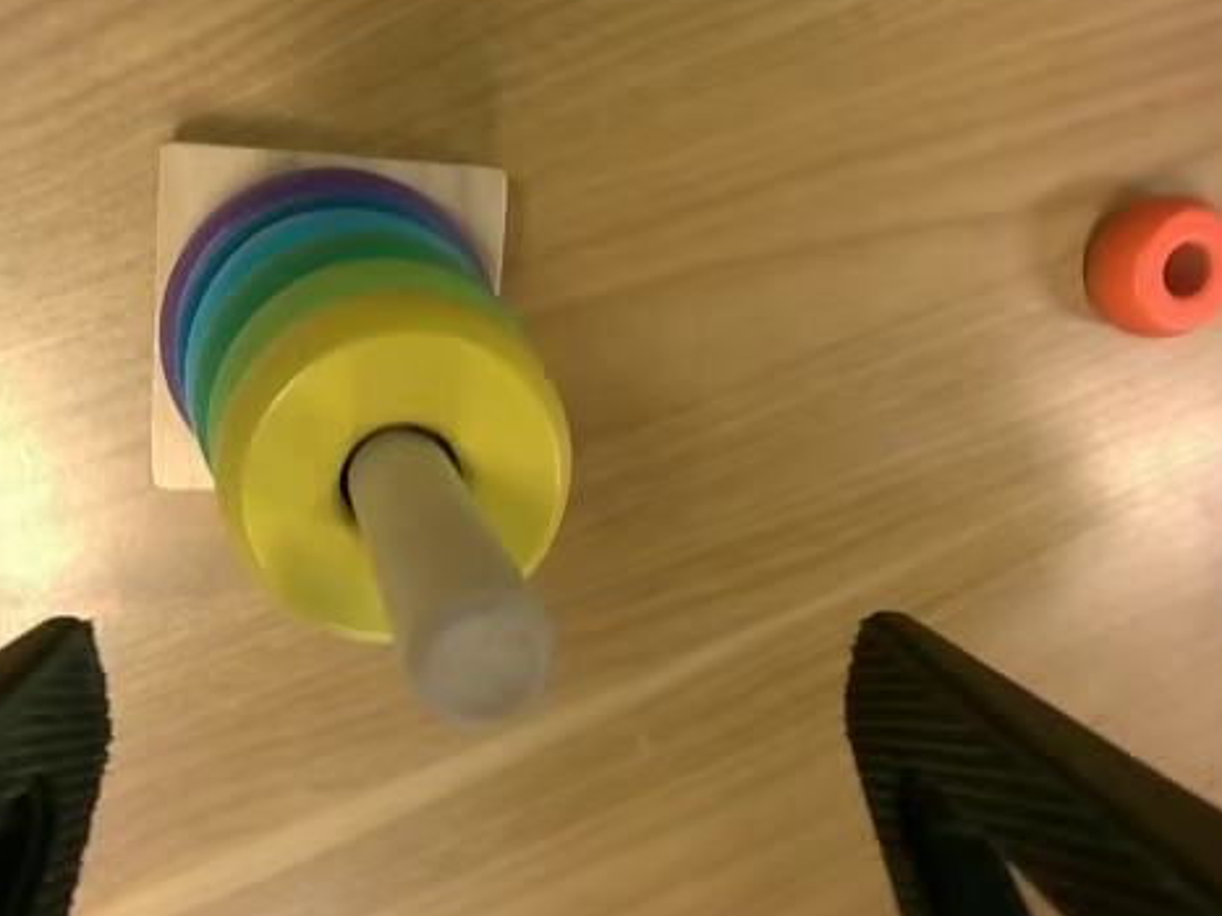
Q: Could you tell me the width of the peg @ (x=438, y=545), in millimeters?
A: ~14 mm
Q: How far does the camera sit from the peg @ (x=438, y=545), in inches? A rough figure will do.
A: ~4 in
